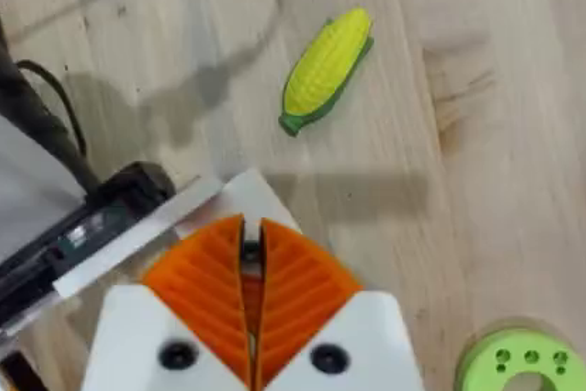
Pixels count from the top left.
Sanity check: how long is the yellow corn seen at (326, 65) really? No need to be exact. 9 centimetres
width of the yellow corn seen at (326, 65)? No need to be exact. 3 centimetres
